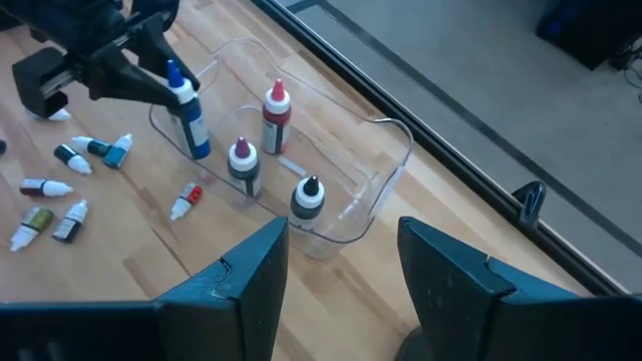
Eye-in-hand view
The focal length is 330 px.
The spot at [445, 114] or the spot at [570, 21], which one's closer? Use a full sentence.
In the comparison between the spot at [570, 21] and the spot at [445, 114], the closer to the camera is the spot at [445, 114].

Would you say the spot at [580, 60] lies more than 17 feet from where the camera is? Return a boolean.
false

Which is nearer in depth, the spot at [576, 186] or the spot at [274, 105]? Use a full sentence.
Between the spot at [576, 186] and the spot at [274, 105], the one more in the foreground is the spot at [274, 105].

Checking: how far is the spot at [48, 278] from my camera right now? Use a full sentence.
The image puts the spot at [48, 278] at a depth of 1.1 feet.

